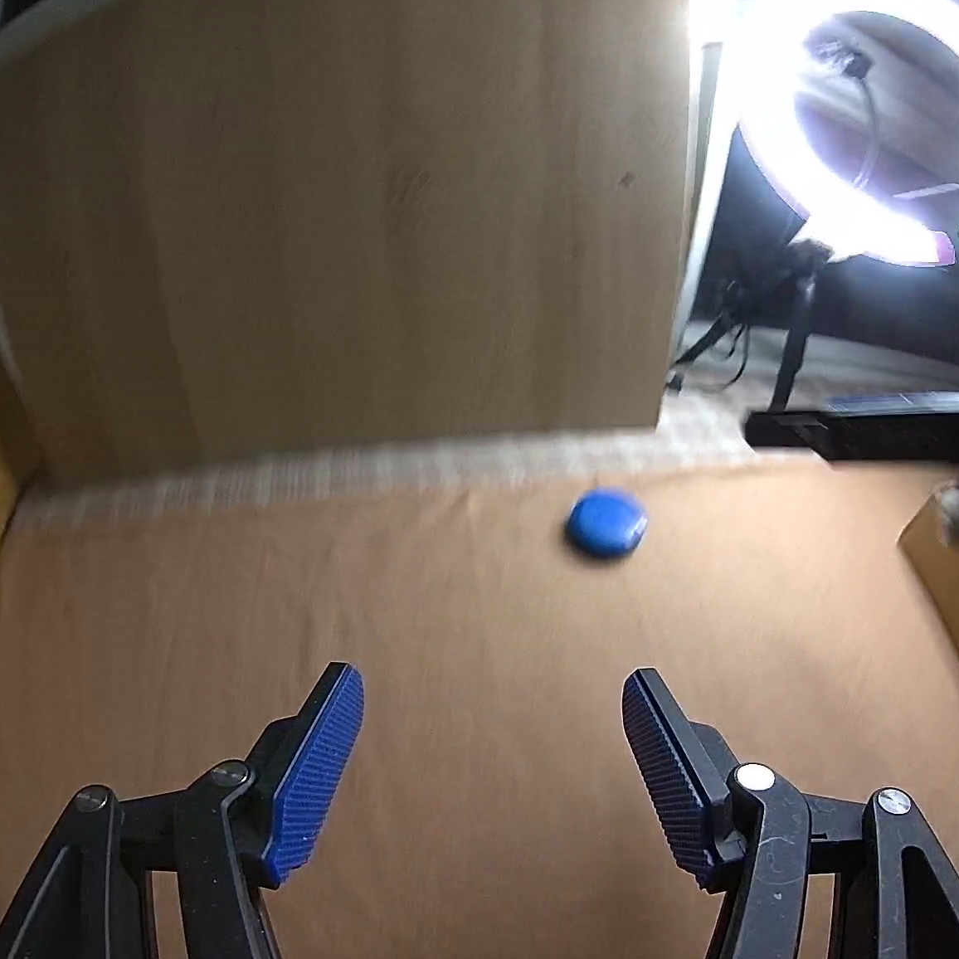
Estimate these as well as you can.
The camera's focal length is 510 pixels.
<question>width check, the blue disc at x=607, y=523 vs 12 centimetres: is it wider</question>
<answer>No</answer>
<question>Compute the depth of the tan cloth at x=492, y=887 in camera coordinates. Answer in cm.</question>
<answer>20.4 centimetres from the camera.</answer>
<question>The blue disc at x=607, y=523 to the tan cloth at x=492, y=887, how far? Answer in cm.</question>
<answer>About 22.9 centimetres.</answer>
